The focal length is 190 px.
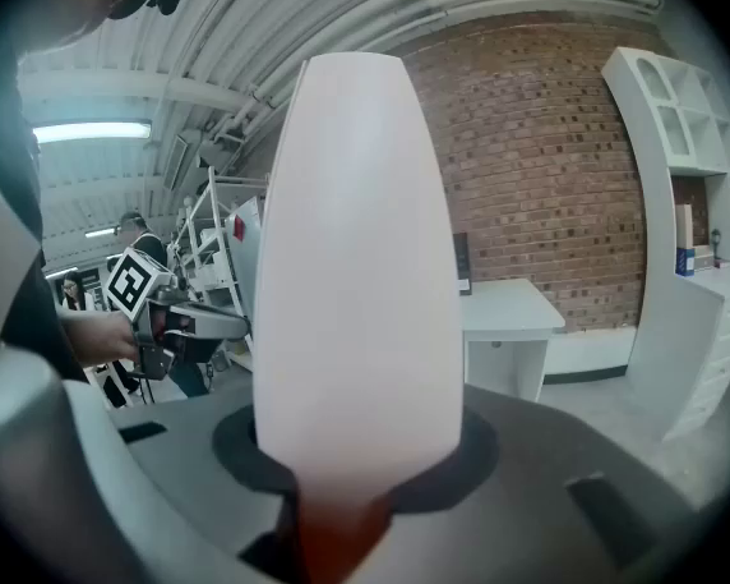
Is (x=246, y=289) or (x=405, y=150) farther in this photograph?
(x=246, y=289)

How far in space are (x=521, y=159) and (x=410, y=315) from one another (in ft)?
4.366

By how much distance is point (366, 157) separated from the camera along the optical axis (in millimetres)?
68

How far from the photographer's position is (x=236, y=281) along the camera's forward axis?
4.484 ft

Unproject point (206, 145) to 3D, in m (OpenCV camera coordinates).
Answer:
(-1.690, -1.541, 1.338)

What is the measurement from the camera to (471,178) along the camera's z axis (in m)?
0.937

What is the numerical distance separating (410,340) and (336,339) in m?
0.023

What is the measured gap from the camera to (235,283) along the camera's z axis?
1.364m

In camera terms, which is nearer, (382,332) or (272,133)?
(382,332)

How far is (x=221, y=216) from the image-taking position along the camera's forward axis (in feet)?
4.754

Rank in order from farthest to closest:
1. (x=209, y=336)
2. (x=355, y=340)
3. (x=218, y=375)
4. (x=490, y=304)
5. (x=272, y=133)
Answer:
(x=218, y=375) → (x=272, y=133) → (x=490, y=304) → (x=209, y=336) → (x=355, y=340)

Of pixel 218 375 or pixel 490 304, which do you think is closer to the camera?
pixel 490 304

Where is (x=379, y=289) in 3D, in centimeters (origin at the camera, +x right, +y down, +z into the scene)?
(0.5, -0.1, 6.2)

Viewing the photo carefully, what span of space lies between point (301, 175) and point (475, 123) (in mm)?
1366

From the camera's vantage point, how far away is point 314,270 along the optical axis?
6.0 centimetres

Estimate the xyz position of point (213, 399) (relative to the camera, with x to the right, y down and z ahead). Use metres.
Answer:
(-0.062, 0.046, 0.062)

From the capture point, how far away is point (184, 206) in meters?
1.731

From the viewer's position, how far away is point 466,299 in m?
0.896

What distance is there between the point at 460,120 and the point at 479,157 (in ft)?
0.864

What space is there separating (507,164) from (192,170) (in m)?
3.091

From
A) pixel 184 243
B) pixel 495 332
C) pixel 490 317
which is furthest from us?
pixel 184 243

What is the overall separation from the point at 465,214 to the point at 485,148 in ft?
1.340

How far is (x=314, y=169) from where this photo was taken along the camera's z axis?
65mm
